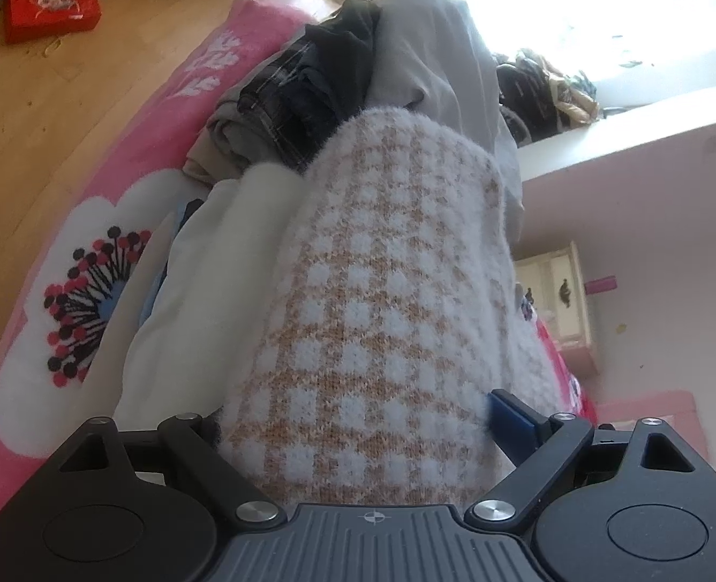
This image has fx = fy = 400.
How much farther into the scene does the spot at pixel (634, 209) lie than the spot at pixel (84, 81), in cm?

Depth difference is 93 centimetres.

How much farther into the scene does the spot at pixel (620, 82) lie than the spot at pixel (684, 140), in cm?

Depth difference is 47 centimetres.

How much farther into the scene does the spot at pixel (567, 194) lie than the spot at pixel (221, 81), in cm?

Depth difference is 129 centimetres.

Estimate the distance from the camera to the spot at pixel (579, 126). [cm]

Somewhere near 164 centimetres.

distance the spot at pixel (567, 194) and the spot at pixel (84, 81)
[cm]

It comes to 189 centimetres.

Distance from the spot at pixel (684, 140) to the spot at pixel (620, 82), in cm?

Straight line: 71 centimetres.

